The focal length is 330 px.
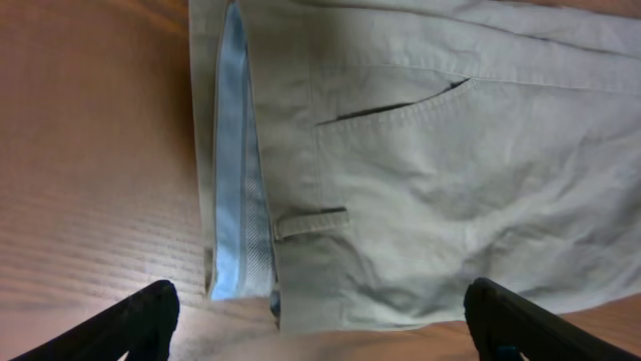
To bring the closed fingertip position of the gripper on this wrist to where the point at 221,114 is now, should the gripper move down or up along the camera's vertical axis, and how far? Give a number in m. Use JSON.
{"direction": "up", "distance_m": 0.076}

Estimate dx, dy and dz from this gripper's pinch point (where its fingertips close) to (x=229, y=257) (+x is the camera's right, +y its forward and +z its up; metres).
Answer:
(-0.062, 0.124, -0.018)

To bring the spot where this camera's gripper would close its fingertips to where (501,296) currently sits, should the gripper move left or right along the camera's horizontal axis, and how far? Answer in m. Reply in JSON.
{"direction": "right", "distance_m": 0.045}

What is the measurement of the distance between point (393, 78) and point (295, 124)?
0.088 metres

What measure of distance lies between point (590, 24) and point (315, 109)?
30.8cm

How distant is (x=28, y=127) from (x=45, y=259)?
0.079 meters

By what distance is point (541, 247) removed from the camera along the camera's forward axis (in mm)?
324

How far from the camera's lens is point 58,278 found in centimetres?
19.8

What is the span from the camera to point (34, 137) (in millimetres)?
189

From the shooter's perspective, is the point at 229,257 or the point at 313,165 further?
the point at 313,165

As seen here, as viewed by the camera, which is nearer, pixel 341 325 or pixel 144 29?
pixel 144 29

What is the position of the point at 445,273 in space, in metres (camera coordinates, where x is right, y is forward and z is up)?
(0.109, 0.289, -0.082)

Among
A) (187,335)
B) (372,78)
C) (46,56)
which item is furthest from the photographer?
(372,78)

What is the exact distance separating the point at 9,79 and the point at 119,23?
0.222ft

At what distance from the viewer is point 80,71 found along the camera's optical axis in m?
0.194

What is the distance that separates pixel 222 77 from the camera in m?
0.205

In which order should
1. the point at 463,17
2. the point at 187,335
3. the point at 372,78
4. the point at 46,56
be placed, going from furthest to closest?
the point at 463,17 → the point at 372,78 → the point at 187,335 → the point at 46,56

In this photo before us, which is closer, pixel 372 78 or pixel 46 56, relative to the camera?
pixel 46 56

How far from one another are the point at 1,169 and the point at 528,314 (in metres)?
0.259

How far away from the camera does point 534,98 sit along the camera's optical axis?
0.304 metres

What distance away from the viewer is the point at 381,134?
251 mm

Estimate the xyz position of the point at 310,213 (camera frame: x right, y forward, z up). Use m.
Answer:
(-0.009, 0.244, -0.024)

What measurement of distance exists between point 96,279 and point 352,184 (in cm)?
18.3

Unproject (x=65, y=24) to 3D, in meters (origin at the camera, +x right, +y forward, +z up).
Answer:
(-0.152, 0.190, 0.092)

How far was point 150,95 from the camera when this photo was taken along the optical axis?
8.17 inches

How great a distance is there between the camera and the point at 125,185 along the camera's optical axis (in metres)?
0.206

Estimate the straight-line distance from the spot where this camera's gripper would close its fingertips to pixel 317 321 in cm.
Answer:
17.7
